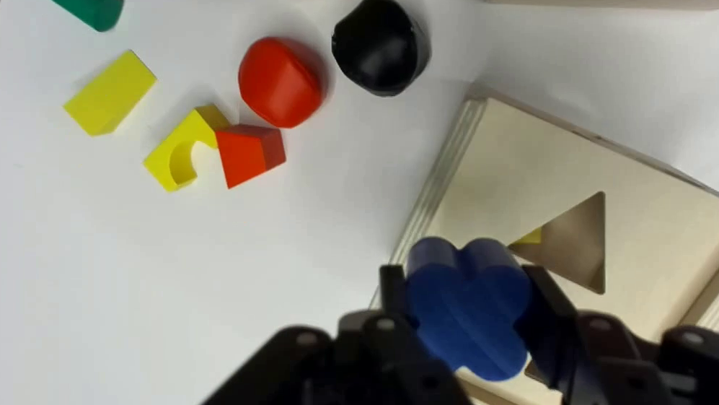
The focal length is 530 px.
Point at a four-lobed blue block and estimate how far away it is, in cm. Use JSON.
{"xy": [467, 318], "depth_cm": 15.5}
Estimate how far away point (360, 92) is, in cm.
36.7
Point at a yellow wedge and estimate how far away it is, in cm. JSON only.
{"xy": [110, 90], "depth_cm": 39.0}
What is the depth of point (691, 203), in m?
0.225
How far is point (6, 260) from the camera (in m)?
0.479
